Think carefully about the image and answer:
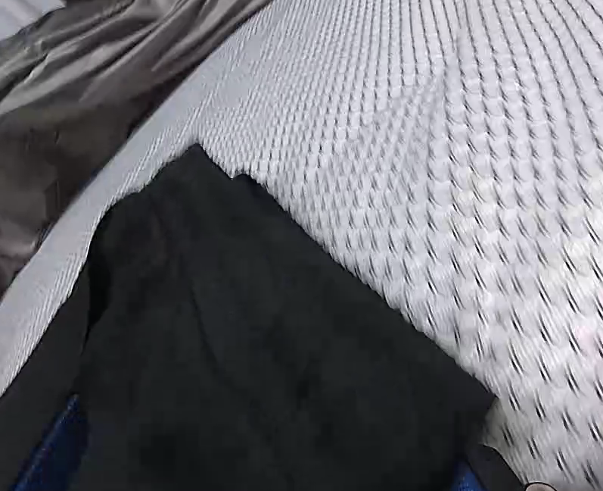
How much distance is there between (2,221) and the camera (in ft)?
2.27

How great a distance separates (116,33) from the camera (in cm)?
59.9

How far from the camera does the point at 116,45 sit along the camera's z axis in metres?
0.60

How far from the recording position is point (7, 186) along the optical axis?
2.226 ft

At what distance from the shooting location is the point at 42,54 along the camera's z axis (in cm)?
56.7

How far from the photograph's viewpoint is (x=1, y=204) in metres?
0.68
